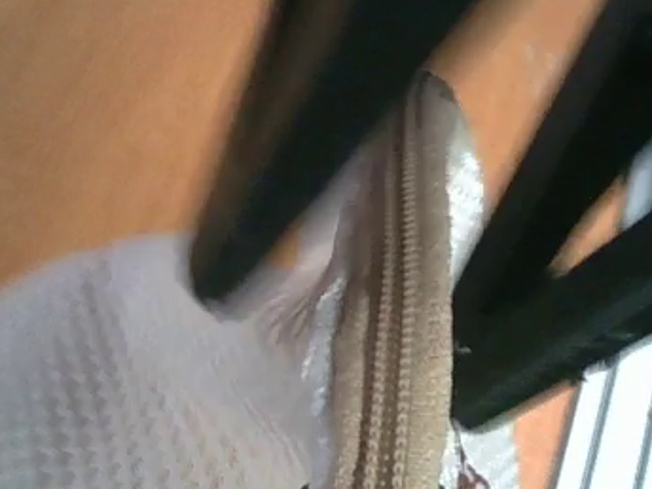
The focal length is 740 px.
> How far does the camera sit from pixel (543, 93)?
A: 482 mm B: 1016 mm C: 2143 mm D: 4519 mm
A
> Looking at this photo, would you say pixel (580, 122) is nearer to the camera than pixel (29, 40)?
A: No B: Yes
B
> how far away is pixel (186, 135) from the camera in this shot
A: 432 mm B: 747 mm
A
